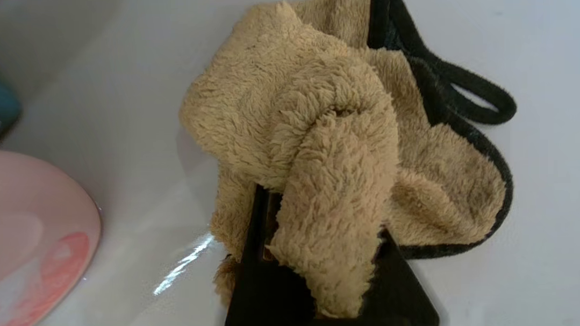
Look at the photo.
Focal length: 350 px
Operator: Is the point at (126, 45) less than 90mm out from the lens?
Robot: no
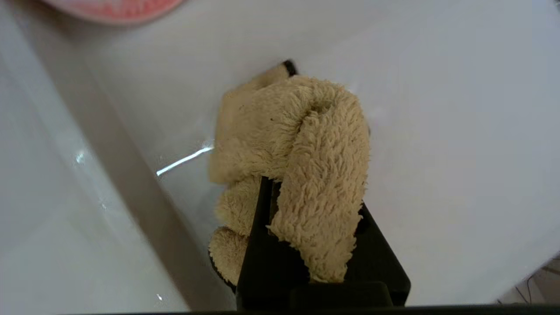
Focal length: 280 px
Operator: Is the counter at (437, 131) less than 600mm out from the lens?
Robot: yes
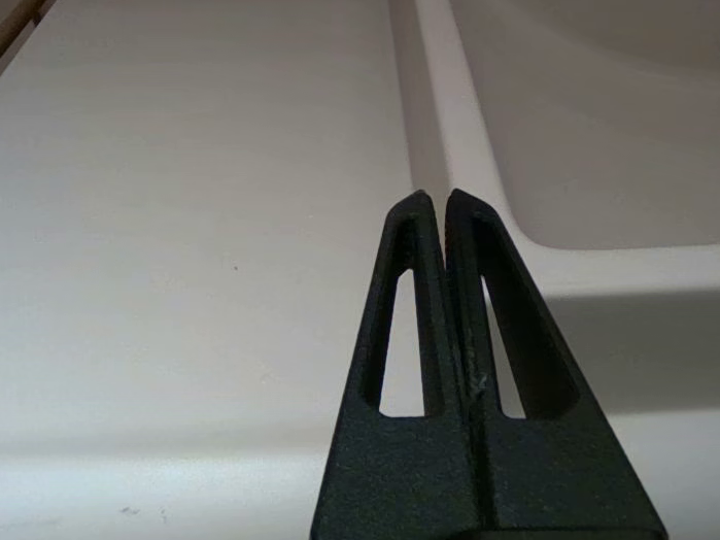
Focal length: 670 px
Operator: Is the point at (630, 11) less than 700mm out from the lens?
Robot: yes
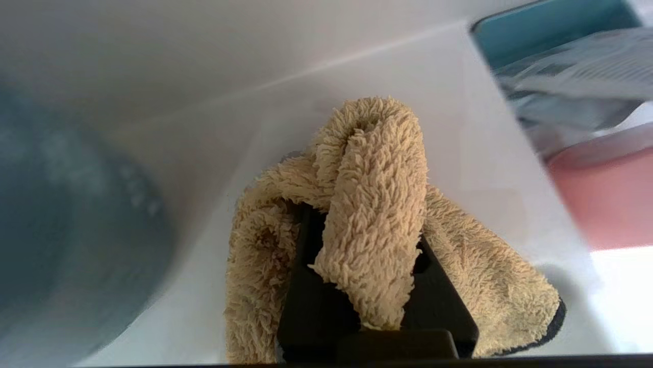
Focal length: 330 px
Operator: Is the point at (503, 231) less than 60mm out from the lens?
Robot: no
